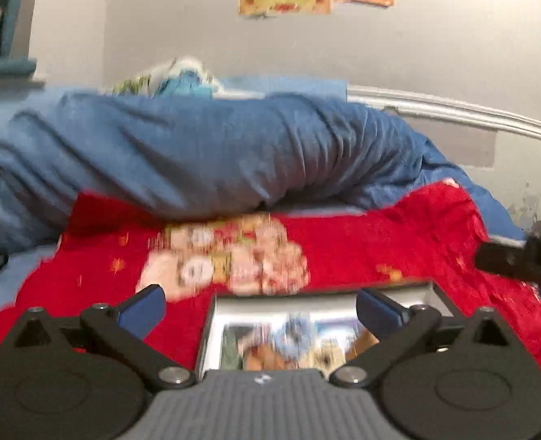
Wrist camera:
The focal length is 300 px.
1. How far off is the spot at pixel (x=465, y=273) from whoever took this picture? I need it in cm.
46.5
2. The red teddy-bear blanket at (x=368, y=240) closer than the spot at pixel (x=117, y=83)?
Yes
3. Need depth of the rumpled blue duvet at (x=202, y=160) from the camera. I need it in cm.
60.3
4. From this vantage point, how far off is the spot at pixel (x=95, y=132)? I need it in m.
0.540
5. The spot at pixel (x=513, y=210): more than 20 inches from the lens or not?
Yes
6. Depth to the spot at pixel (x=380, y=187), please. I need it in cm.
79.3
